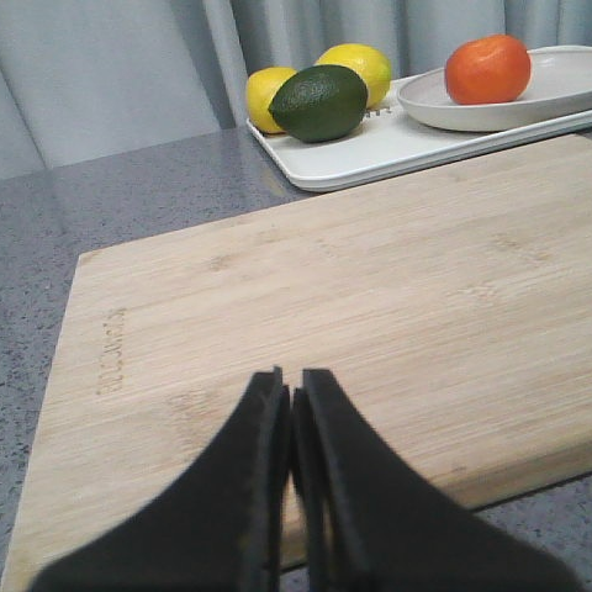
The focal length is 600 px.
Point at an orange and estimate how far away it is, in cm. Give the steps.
Location: (489, 70)
Edges: (444, 72), (530, 67)
Size in the image = √((530 - 444)² + (72 - 67)²) = 86 px
True size ≈ 7.0 cm
Distance from the camera = focal length × true size / size in the image = 600 × 7.0 / 86 = 48.8 cm
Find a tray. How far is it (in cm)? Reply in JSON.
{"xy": [390, 144], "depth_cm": 50.1}
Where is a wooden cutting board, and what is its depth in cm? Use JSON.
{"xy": [469, 295], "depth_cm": 24.8}
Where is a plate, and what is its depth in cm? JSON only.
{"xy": [574, 79], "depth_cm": 56.5}
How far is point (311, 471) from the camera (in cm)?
9.9
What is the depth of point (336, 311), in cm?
25.5
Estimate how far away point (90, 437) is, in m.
0.21
